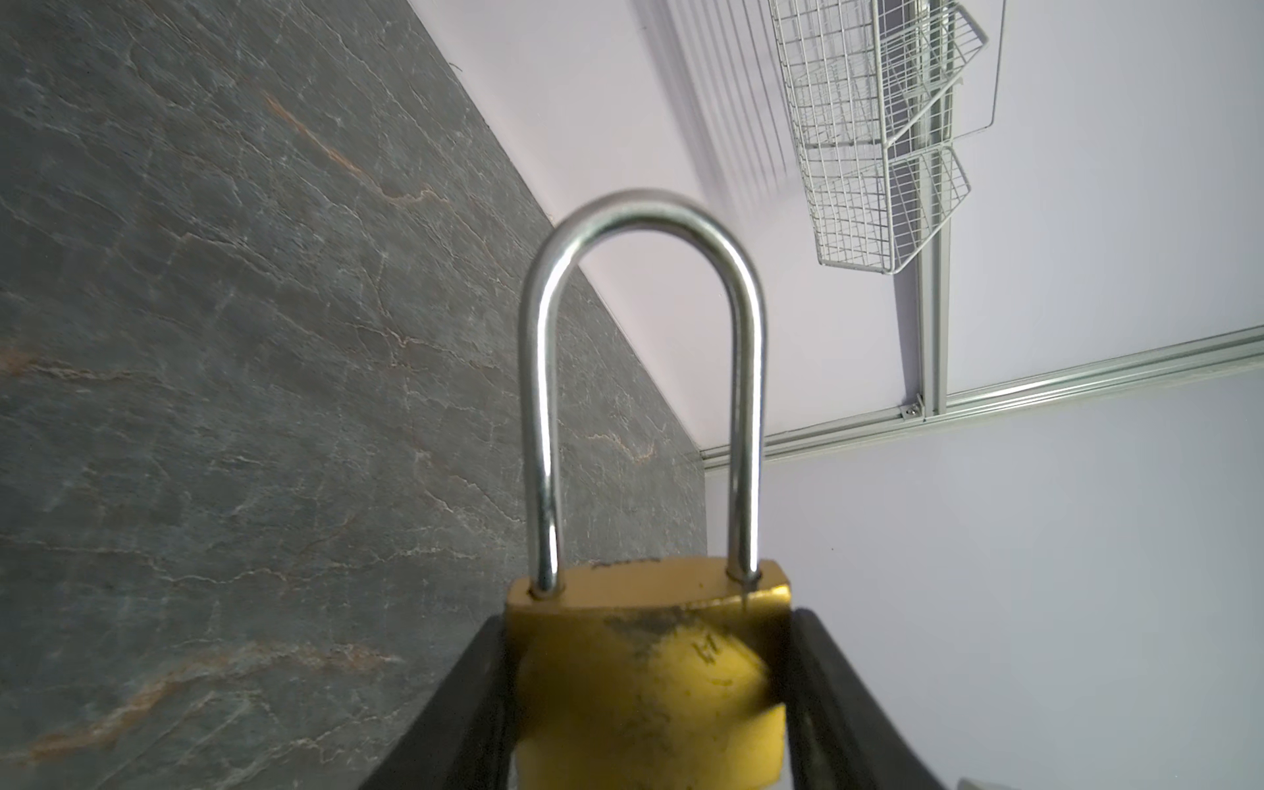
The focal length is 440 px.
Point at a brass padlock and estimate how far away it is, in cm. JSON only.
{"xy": [642, 643], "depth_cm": 8.0}
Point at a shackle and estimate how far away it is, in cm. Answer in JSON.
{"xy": [638, 209], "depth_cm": 7.6}
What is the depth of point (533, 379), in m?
0.078
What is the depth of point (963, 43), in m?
0.373
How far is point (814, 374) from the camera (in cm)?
70.8
